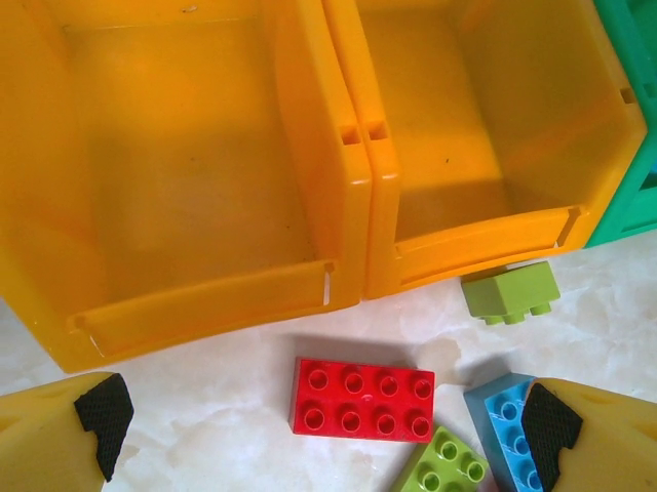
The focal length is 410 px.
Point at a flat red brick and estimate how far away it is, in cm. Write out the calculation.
Location: (362, 398)
Opposite edges: (294, 396), (433, 406)
Apparent size = √((433 − 294)² + (406 − 396)²) = 139 px
Real size ≈ 6.4 cm
Distance from the camera = focal length × real size ÷ apparent size = 410 × 6.4 ÷ 139 = 18.9 cm
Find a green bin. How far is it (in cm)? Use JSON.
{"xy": [631, 195], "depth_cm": 18.6}
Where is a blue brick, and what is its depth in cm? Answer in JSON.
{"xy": [501, 420], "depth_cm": 18.9}
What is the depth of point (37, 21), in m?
0.173
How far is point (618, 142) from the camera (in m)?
0.167
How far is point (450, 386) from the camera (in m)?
0.208
